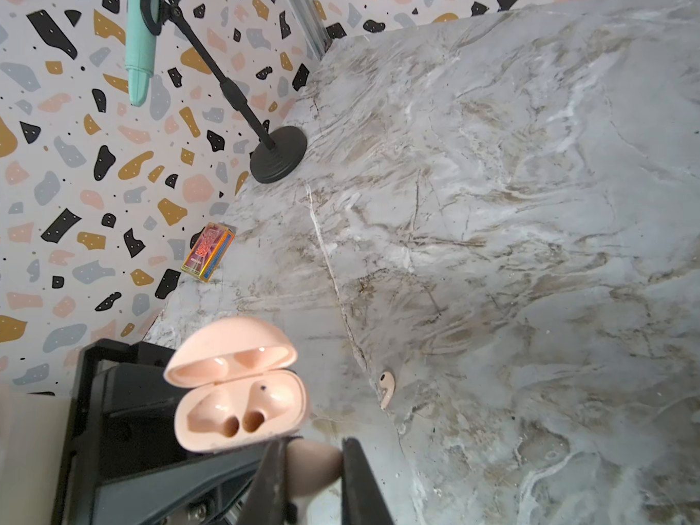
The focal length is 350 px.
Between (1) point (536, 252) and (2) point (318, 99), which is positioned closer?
(1) point (536, 252)

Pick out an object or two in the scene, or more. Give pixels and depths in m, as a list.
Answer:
- open peach-pink plastic charging case (240,388): 0.125 m

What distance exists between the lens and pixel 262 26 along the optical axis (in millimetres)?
658

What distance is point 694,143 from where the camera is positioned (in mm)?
351

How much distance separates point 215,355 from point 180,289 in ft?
1.647

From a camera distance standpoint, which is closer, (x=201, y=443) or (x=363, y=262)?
(x=201, y=443)

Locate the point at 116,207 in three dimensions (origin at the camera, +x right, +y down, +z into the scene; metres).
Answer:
(-0.384, -0.084, 0.528)

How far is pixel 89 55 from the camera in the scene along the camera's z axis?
45.8 cm

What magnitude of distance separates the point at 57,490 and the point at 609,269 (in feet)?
1.329

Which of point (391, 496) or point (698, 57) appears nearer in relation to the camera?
point (391, 496)

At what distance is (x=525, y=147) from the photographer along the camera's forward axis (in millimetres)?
421

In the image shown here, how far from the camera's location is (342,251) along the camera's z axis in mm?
456

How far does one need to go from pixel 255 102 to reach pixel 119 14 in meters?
0.259

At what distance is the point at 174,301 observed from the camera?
1.802ft

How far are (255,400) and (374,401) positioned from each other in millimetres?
247

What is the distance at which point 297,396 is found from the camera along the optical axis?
0.409 ft

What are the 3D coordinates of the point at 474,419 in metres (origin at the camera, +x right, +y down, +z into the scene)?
(0.105, 0.127, 0.311)

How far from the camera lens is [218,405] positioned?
0.126 m
